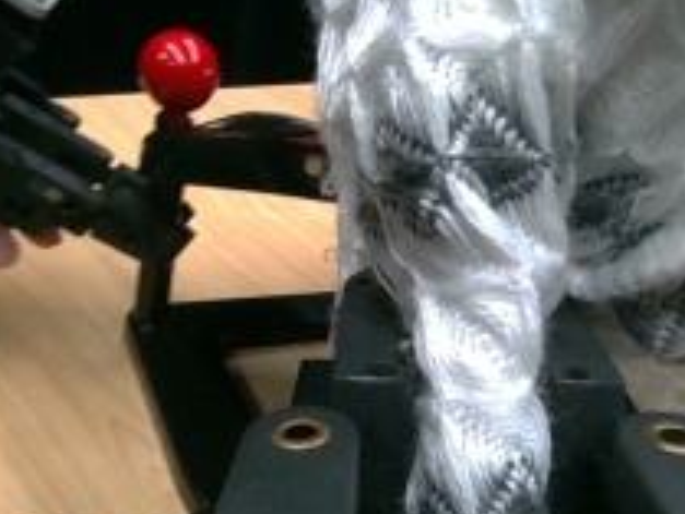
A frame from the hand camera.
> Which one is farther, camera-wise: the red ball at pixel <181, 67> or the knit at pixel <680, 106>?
the red ball
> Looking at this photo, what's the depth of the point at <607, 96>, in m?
0.086 m
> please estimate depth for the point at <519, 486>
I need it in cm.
7.0 cm
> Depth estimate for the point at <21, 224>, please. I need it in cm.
28.4 cm
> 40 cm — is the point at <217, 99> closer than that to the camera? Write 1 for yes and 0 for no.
0
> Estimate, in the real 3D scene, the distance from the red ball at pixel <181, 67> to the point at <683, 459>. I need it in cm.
26.8 cm
